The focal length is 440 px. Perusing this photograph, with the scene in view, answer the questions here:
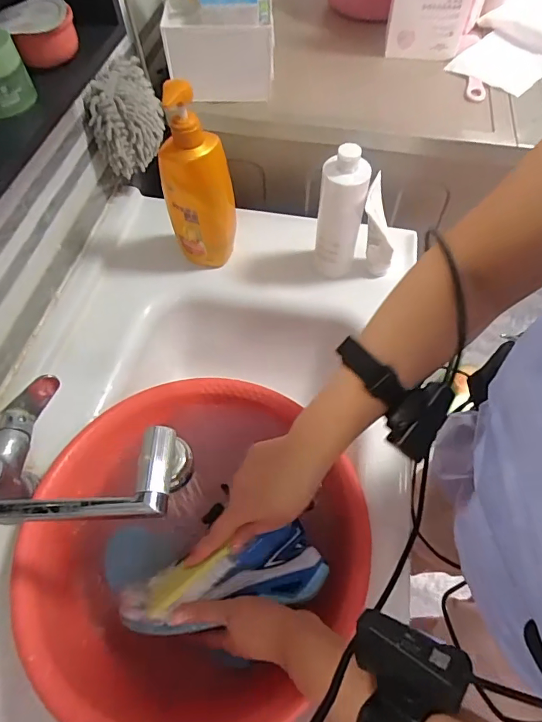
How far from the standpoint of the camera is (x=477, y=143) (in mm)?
643

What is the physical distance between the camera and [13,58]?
0.374 meters

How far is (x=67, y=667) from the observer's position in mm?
399

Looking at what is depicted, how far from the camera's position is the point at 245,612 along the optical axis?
41.4 cm

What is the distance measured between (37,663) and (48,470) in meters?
0.186

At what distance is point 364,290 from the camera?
657mm

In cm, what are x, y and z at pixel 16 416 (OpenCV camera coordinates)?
(-27.3, 5.9, 47.7)

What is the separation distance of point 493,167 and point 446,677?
0.669 m

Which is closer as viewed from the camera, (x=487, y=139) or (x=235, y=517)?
(x=235, y=517)

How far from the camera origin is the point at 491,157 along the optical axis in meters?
0.653

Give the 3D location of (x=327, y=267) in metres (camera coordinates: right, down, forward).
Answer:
(0.084, -0.139, 0.644)

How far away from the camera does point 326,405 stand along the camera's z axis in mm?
387

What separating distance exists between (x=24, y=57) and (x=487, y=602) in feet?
2.108

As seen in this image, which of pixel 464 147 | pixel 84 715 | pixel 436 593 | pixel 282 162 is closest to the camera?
pixel 84 715

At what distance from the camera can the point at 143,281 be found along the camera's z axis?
0.663 meters

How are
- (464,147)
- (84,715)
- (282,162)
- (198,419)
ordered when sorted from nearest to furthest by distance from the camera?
1. (84,715)
2. (198,419)
3. (464,147)
4. (282,162)

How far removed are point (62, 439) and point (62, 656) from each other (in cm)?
23.1

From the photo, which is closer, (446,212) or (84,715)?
(84,715)

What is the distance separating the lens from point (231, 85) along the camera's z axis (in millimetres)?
657

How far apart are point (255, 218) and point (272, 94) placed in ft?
0.656

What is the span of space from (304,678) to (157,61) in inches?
34.52

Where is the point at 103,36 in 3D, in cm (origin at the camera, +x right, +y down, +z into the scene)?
(-19.2, -37.2, 48.2)
